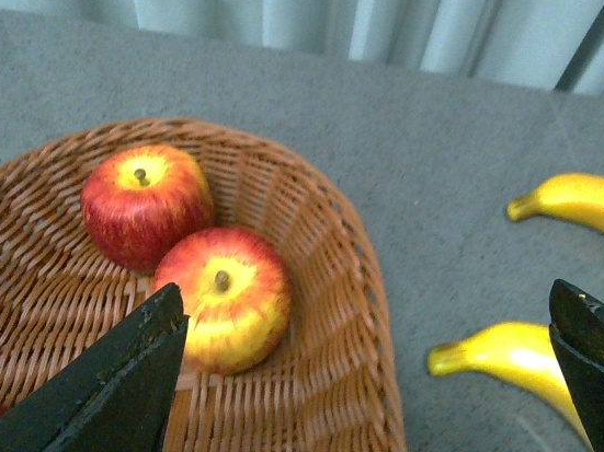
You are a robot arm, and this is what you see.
How should the gripper move sideways to line up with the apple basket at pixel column 45, row 292: to the left or to the right?

Left.

If you compare how far the round red-streaked apple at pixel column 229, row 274 and the smooth curved banana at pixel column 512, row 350 are from the gripper's fingertips, which one is closer?

The round red-streaked apple.

Does forward motion of 9 cm put the gripper's fingertips on the near side of the point level with the apple basket at pixel column 45, row 292? Reply YES or NO.

YES.

